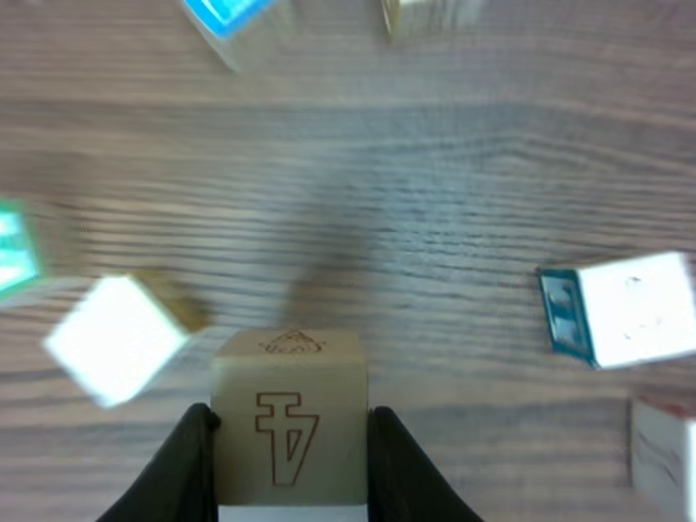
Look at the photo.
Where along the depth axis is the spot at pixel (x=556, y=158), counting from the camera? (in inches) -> 6.8
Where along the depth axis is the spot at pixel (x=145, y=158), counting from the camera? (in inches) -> 6.7
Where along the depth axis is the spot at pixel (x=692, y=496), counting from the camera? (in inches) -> 5.6
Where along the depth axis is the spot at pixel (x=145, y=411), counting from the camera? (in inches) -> 6.7
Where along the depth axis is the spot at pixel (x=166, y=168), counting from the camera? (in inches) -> 6.7
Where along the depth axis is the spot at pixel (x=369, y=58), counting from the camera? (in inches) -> 6.7
